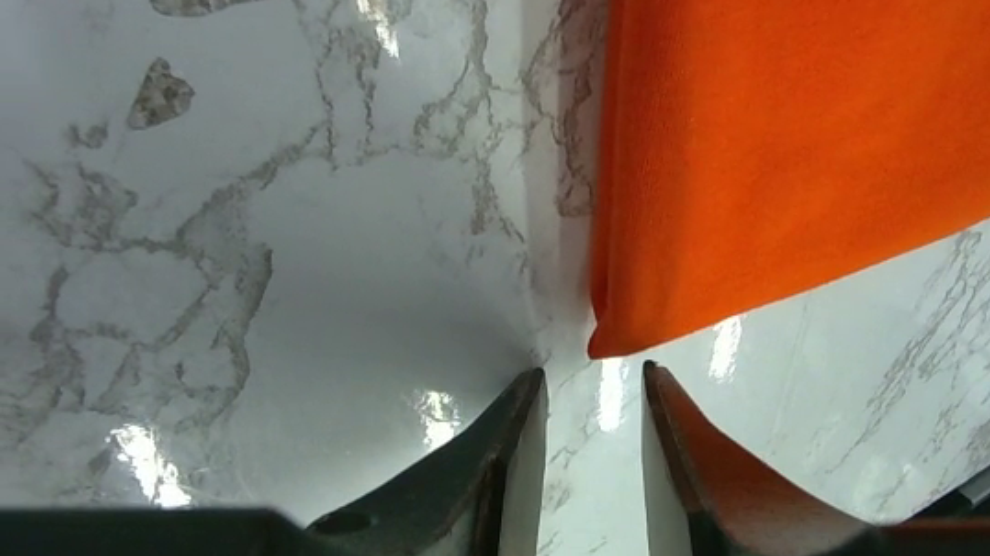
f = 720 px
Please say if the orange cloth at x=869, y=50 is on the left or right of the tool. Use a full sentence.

Relative to the gripper, the orange cloth is on the right.

